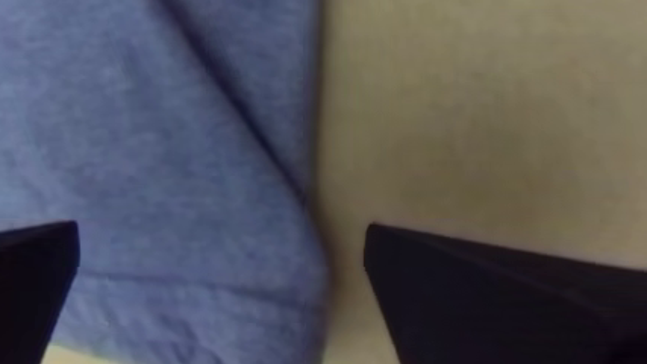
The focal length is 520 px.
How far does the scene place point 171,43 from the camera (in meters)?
0.14

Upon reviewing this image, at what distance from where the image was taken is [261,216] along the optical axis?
14.5 centimetres

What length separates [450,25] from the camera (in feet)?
0.42

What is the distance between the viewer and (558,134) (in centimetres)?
13.0

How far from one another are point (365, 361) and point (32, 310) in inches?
3.91

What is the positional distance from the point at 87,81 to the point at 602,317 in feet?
0.48

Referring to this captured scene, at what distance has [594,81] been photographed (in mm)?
126

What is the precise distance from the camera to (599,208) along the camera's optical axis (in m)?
0.13

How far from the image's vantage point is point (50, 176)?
15.3 centimetres

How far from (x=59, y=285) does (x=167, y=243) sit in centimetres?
6.0

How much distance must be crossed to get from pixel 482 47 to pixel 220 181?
80 millimetres

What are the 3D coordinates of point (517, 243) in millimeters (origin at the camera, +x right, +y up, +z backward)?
(54, -18, -137)

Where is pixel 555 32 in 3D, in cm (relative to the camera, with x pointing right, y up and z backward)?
(6.3, 3.6, -12.5)

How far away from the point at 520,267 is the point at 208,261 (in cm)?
10.1

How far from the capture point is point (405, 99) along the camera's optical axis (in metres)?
0.13

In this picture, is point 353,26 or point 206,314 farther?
point 206,314

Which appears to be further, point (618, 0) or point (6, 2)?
point (6, 2)

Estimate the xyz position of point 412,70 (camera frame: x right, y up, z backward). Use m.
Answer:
(0.024, 0.028, -0.132)

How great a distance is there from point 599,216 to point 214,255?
111 millimetres

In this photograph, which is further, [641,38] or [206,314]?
[206,314]

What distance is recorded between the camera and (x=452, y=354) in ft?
0.27
